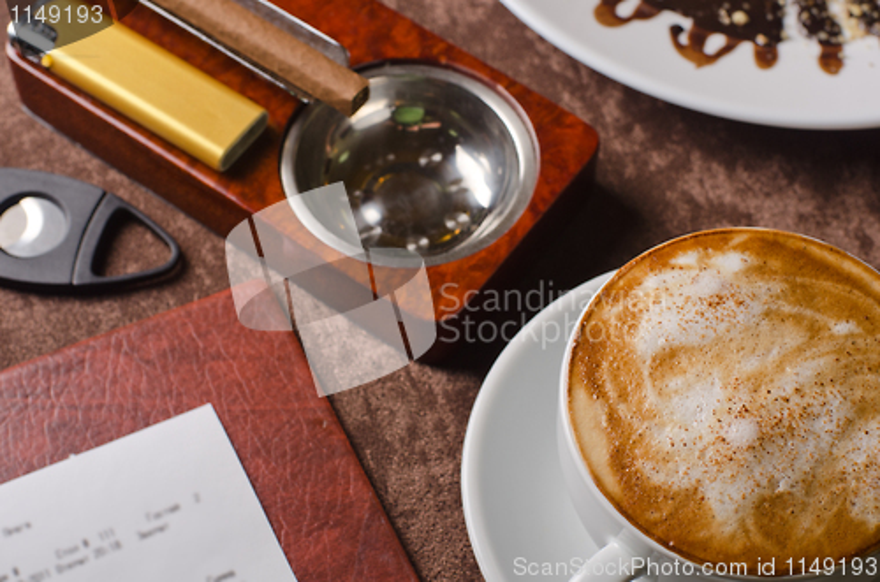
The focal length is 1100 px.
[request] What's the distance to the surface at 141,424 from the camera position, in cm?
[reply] 34.9 centimeters
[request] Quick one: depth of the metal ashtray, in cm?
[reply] 38.7 centimeters
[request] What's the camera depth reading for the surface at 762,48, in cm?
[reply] 35.2 centimeters
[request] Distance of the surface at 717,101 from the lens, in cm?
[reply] 33.3 centimeters
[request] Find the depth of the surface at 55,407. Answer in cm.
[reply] 35.0 centimeters
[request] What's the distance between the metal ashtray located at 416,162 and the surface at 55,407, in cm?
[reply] 14.5 centimeters
